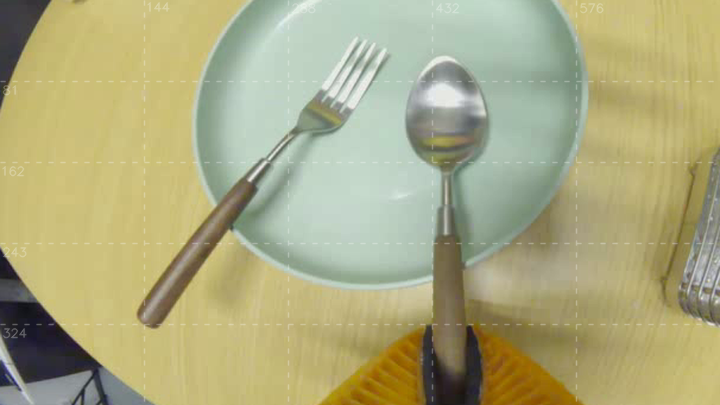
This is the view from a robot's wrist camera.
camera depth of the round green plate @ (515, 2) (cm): 16
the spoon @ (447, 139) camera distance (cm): 17
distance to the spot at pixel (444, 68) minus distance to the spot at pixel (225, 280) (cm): -4
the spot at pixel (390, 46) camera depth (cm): 19
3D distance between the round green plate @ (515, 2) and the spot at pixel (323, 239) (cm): 17
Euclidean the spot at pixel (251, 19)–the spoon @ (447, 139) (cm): 15
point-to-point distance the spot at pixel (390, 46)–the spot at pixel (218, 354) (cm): 23
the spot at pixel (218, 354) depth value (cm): 21
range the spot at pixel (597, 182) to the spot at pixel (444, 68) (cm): 10
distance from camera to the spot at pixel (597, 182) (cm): 16
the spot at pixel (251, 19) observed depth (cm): 20
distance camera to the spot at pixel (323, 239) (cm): 19
